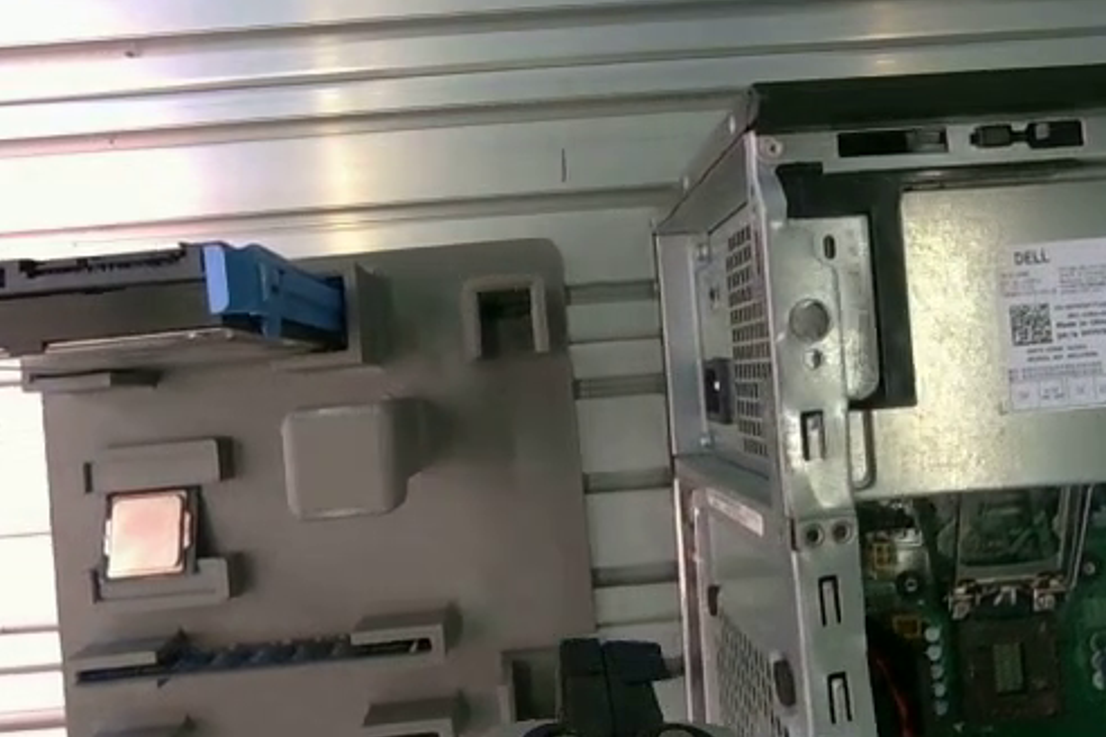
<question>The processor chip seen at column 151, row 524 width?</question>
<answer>3.4 cm.</answer>
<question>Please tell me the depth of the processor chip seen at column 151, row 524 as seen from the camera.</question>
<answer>35.4 cm.</answer>
